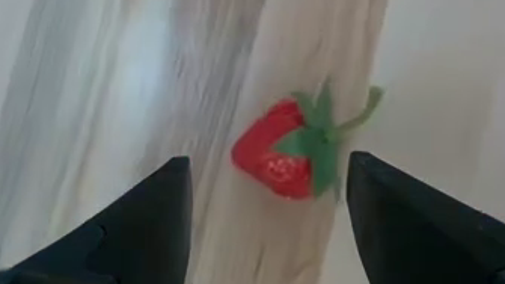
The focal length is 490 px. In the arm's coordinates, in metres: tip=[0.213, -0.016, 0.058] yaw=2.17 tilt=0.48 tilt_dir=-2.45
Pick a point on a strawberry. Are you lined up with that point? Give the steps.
Strawberry: at (285, 154)
Where the gripper would land: (260, 169)
Offset right in the picture: about 0.008 m
Offset up in the picture: about 0.005 m
Picture right, in the arm's axes = (cos(yaw), sin(yaw)) = (cos(2.17), sin(2.17)) = (-0.564, 0.826)
Picture up, in the arm's axes = (-sin(yaw), cos(yaw)) = (-0.826, -0.564)
Move = offset right * picture right + offset up * picture up = 0.008 * (-0.564, 0.826) + 0.005 * (-0.826, -0.564) = (-0.009, 0.004) m
Goal = tip + move = (0.213, -0.016) + (-0.009, 0.004) = (0.204, -0.012) m
Distance to move = sqrt((-0.009)^2 + 0.004^2) = 0.010 m
Lined up (within 0.02 m)? 0.010 < 0.02, so yes
